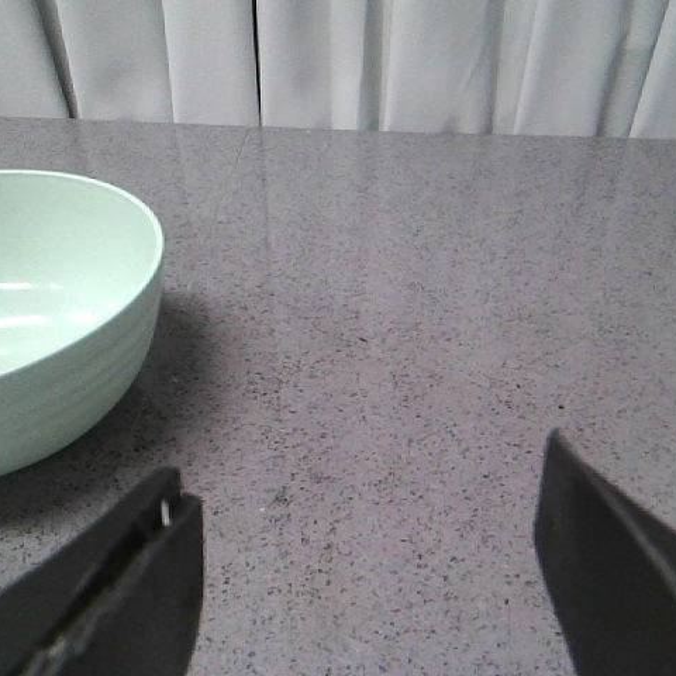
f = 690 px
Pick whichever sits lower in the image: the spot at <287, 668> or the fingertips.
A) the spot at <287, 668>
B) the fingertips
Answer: A)
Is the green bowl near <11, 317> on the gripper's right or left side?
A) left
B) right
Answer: A)
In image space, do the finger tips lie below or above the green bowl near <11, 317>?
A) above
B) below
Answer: B)
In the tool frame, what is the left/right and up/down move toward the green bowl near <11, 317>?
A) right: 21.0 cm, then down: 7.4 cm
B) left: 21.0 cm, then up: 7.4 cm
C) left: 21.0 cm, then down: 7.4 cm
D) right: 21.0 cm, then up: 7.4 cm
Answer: C)
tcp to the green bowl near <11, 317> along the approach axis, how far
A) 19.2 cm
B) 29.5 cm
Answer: B)
